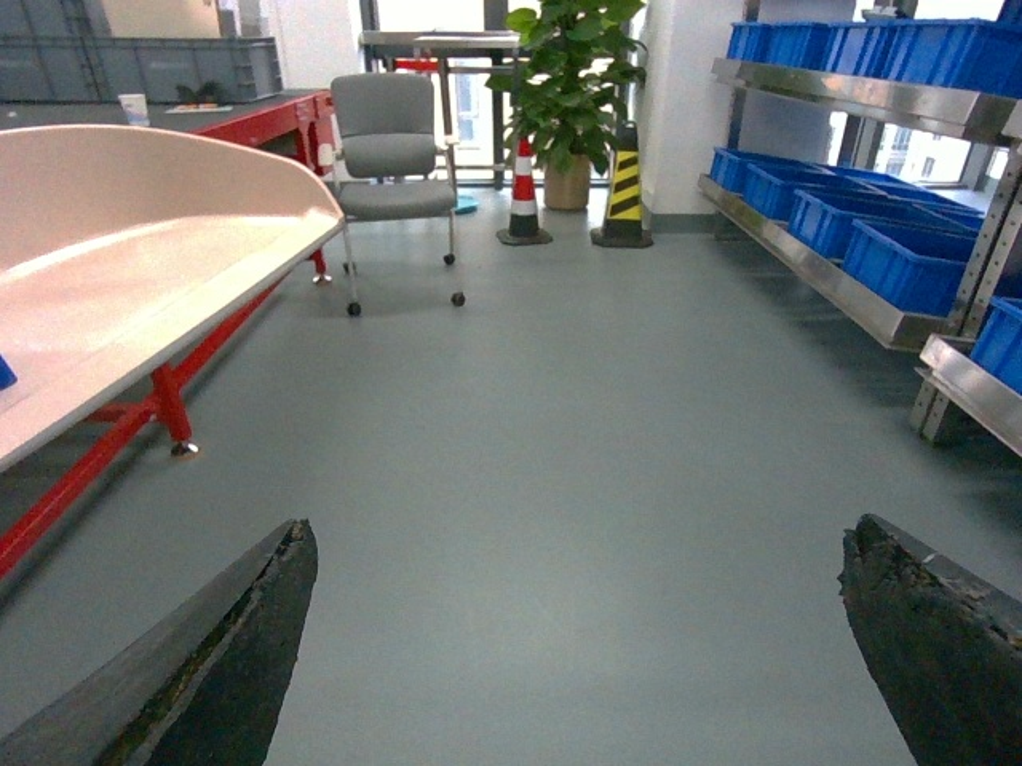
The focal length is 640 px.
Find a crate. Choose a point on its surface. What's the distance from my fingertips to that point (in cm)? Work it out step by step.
Where the fingertips would meet: pixel (578, 541), depth ≈ 10.1 cm
Crate: pixel (995, 359), depth ≈ 146.5 cm
Forward = object depth - fingertip depth = 146.5 - 10.1 = 136.4 cm
Right of the fingertips ≈ 108.0 cm
Down from the fingertips ≈ -10.8 cm
Total distance = √(forward² + right² + down²) = √(136.4² + 108.0² + (-10.8)²) = 174.3 cm
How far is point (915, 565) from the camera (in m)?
0.09
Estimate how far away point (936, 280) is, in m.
1.78
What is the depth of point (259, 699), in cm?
8.2
